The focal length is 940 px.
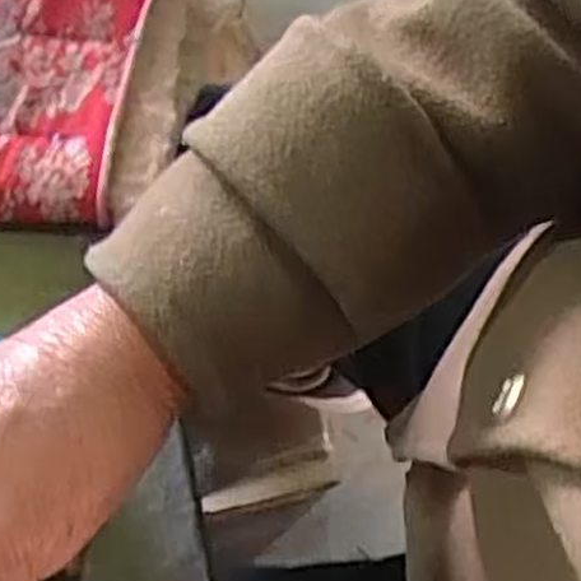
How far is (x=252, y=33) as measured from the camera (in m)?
0.939

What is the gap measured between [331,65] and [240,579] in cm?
36.7

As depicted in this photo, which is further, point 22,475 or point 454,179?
point 454,179

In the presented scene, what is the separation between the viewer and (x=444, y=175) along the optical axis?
0.873 feet

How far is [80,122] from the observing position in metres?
0.402

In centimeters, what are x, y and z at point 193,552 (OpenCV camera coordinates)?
(-3.5, 9.5, 35.1)

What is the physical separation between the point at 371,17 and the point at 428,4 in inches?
0.96

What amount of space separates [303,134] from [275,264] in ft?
0.121

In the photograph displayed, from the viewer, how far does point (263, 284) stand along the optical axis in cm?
25.4

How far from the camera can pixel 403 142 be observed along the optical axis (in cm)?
26.0

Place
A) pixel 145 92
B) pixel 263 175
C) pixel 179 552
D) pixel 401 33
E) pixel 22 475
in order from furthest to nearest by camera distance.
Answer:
pixel 145 92, pixel 179 552, pixel 401 33, pixel 263 175, pixel 22 475

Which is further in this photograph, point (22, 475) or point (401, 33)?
point (401, 33)

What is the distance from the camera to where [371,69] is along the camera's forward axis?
260mm

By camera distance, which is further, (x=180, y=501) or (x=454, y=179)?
(x=180, y=501)

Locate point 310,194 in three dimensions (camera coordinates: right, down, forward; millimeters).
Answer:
(5, -26, 256)

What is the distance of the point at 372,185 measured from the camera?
26.0cm

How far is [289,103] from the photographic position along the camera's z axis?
10.31 inches

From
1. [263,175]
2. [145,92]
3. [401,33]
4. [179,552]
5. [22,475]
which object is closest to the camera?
[22,475]

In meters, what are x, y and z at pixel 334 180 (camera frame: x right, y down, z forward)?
(0.012, -0.030, 0.257)

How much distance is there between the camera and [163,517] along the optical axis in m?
0.357

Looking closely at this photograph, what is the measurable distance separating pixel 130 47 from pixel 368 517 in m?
0.816

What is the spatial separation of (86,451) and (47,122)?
0.211 m

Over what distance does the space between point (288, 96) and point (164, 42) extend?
0.608ft
